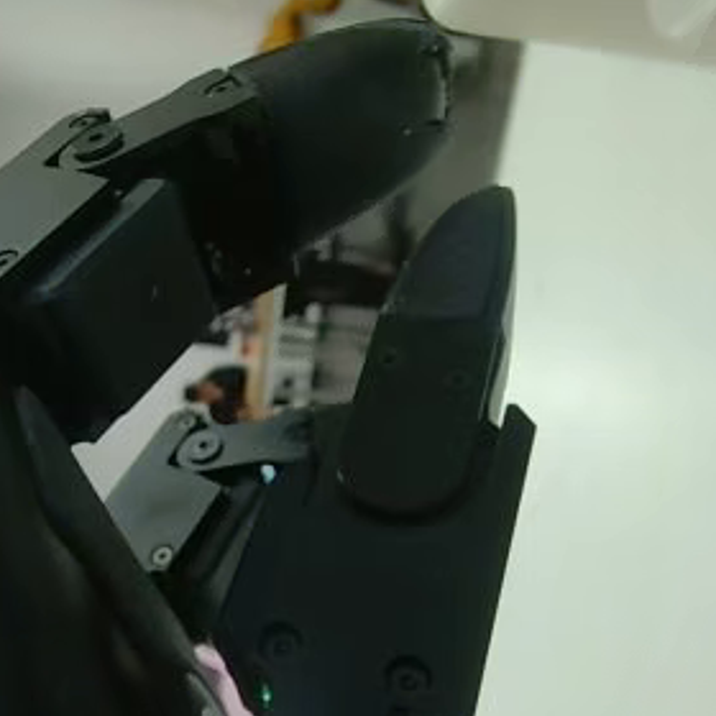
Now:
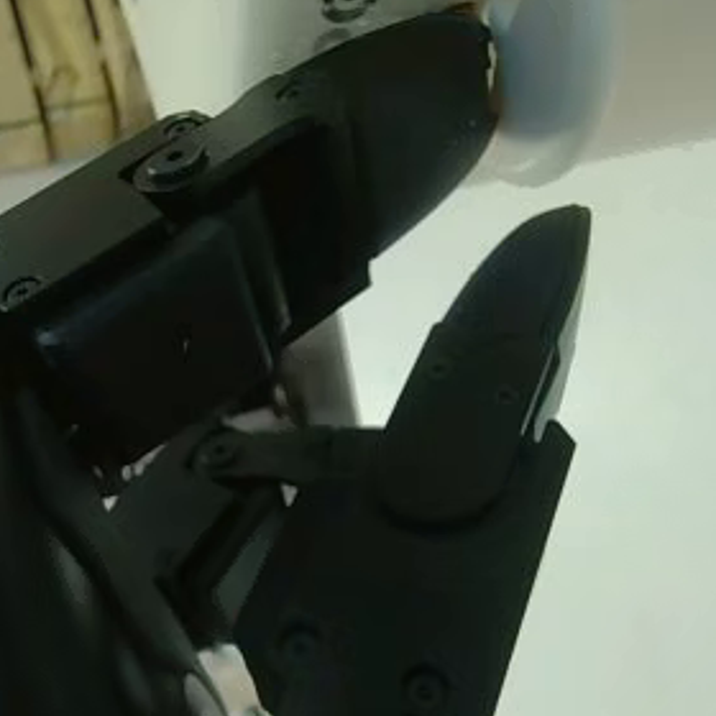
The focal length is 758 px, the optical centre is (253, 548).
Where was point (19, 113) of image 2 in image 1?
out of view
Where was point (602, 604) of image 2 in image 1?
[625, 537]
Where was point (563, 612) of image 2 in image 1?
[588, 539]
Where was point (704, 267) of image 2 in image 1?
out of view
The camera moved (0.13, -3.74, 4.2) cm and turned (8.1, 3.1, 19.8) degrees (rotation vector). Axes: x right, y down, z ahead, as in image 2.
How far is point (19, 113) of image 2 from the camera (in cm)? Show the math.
Match in image 1: out of view, so can't triangulate
Estimated depth ≈ 268.2 cm
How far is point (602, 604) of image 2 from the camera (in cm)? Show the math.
Match in image 1: (625, 537)
Lens distortion: small
Corrected for the turn = (625, 537) rotated by (-8.1, -3.1, -19.8) degrees = (568, 526)
Disparity in y = 526 − 604 = -78 px
Pixels from centre = 526 − 548 = -22 px
Depth = (focal length × move down − pixels from centre × move ahead) / disparity = (758 × (-3.74) − (-22) × 4.2) / (-78) = (-2834.92 − (-92.4)) / (-78) = -2742.52 / (-78) = 35.2 cm
